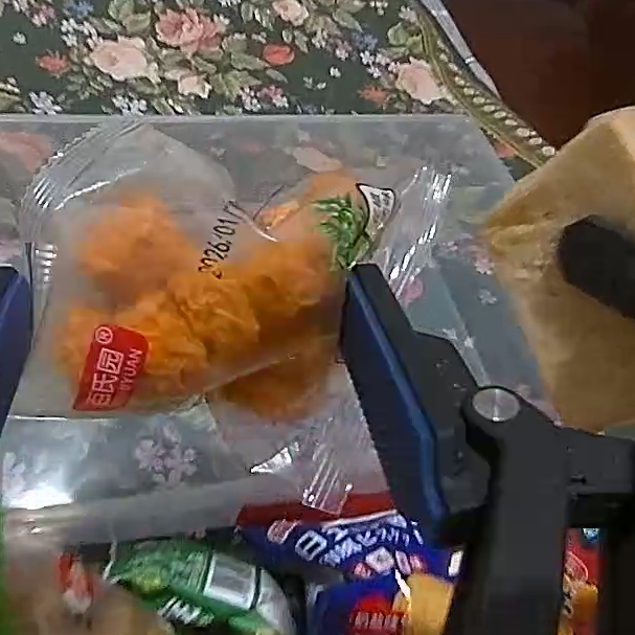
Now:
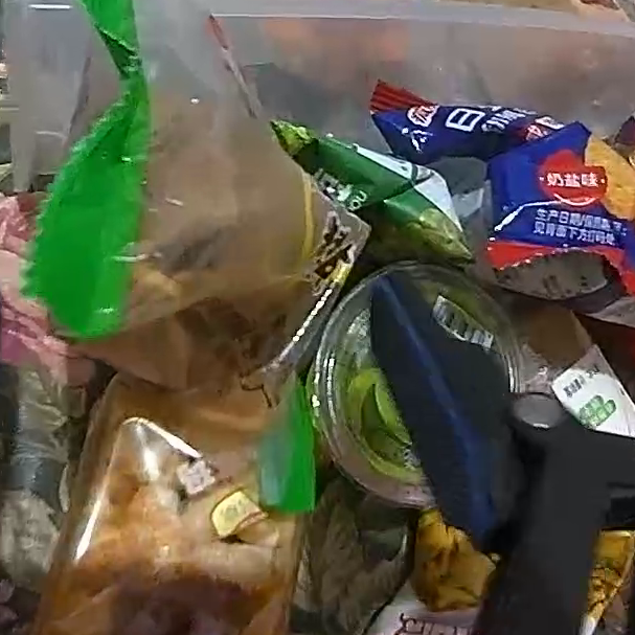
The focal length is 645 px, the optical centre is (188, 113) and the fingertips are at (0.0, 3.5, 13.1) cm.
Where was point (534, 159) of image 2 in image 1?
[348, 602]
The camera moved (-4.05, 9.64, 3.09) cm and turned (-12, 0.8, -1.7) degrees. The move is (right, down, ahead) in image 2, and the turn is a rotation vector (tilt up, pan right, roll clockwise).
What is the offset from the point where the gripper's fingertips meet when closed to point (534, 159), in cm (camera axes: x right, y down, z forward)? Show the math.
Match in image 1: (348, 602)
Lens distortion: too large to triangulate
Estimated depth ≈ 13.6 cm
Right of the camera ≈ 8.1 cm
Down from the camera ≈ 1.1 cm
From the fingertips = (right, down, depth) − fingertips = (8.1, 1.1, 13.6) − (0.0, 3.5, 13.1) = (8.1, -2.4, 0.5) cm
Is that point where the fingertips would close? no
